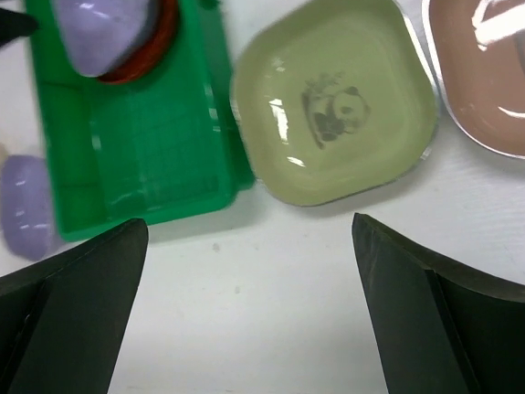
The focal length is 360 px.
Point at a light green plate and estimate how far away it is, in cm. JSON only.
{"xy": [336, 108], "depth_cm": 28.5}
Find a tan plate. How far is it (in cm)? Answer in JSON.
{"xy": [486, 3], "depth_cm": 23.0}
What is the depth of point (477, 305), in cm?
6.3
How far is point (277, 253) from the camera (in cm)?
32.0
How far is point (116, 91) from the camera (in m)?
0.42
